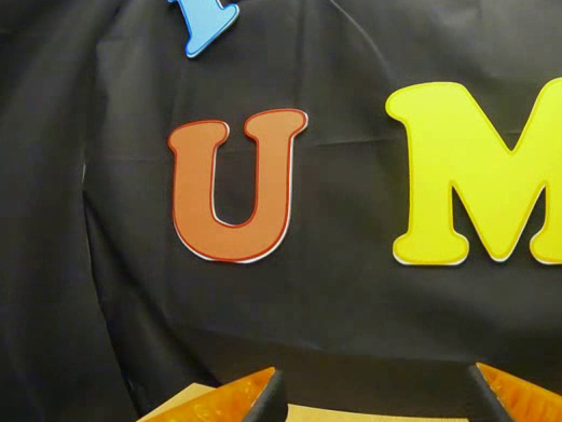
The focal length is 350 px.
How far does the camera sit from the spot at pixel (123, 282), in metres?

Somewhere near 0.658 metres.

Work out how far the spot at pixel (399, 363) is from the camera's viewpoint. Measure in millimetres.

It's 438 millimetres away.

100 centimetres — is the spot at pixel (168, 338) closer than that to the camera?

Yes.

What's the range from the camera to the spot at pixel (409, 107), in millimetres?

It's 383 millimetres away.

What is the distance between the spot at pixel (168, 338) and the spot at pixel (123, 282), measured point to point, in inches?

6.1 inches or so.

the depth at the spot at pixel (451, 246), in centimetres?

Looks like 38.4 centimetres.

